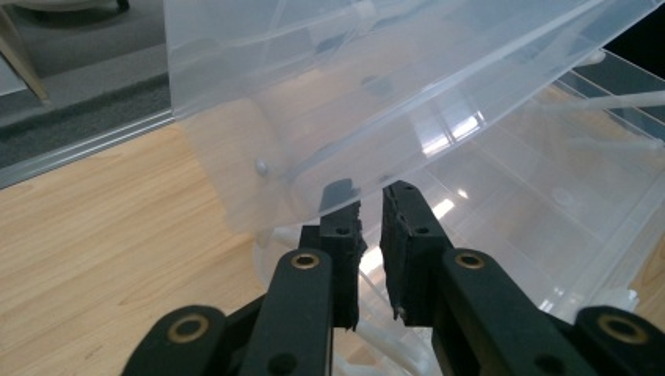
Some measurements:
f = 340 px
the spot at (196, 176) depth value - 37.9 centimetres
camera range to the spot at (151, 238) - 32.9 centimetres
true distance the spot at (196, 176) to the spot at (151, 238) - 8.4 centimetres
farther from camera (the spot at (167, 292) vs the spot at (102, 110)) - The spot at (102, 110)
